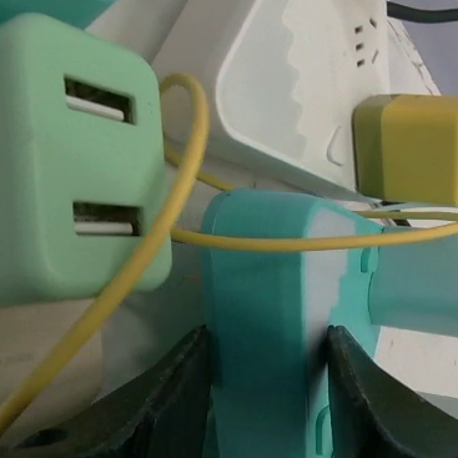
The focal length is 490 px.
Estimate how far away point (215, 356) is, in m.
0.119
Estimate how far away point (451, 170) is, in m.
0.186
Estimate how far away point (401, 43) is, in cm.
36.3
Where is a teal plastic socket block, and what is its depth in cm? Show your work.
Position in the image: (29, 172)
Opposite edges: (28, 15), (28, 302)
Size in pixels = 302 - 15 = 287 px
Actual size ≈ 3.9 cm
Depth = focal length · actual size / size in pixels = 490 · 3.9 / 287 = 6.7 cm
